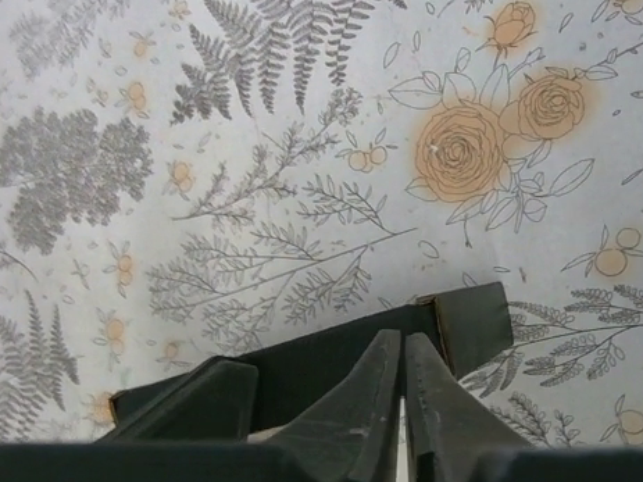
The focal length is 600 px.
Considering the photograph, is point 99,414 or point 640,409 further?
point 99,414

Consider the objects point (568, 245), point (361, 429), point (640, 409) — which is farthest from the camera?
point (568, 245)

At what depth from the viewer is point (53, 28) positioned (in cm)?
39.7

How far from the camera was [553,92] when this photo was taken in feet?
0.765

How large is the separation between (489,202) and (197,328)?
16.1cm

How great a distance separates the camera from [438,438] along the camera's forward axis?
0.080 meters

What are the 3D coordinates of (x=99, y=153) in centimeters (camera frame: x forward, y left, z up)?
(36.4, 12.4, 4.9)

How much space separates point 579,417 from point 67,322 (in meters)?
0.285

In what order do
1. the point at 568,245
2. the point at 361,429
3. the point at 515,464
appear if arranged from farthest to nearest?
1. the point at 568,245
2. the point at 361,429
3. the point at 515,464

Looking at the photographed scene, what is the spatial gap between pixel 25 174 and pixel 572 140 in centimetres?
32.5

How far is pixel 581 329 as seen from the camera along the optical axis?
218mm

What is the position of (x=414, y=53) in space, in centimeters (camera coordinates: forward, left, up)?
(26.7, -4.2, 8.3)

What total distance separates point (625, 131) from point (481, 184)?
0.059m

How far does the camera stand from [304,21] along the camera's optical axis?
0.983 ft

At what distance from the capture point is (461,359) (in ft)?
0.552

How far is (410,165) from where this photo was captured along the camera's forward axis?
0.860ft

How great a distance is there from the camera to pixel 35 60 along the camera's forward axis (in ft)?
1.321

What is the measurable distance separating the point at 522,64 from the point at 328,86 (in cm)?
9.2

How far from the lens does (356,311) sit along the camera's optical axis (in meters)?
0.269

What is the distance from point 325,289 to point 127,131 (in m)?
0.157

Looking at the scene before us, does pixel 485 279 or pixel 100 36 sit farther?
pixel 100 36

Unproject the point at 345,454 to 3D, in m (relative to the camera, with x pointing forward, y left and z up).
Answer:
(0.075, -0.003, -0.027)

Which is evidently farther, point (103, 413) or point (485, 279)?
point (103, 413)
